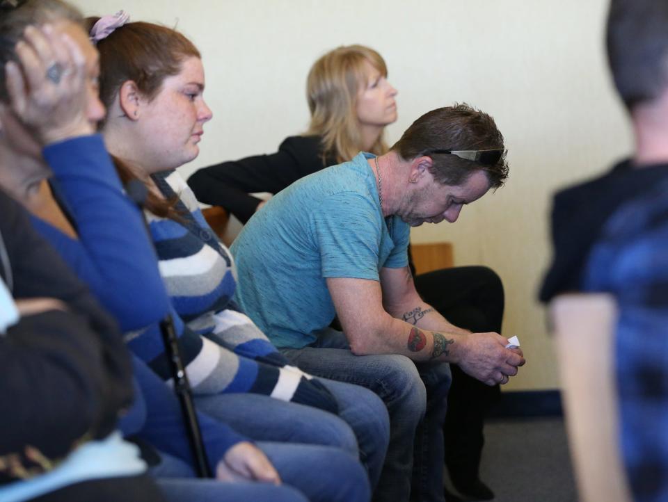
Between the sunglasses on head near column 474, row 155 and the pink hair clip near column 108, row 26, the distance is 2.5 feet.
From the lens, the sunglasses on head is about 8.4 feet away.
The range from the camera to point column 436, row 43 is 11.3 feet.
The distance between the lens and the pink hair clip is 7.2 feet.
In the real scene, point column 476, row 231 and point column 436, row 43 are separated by 1.6 feet, point to point.
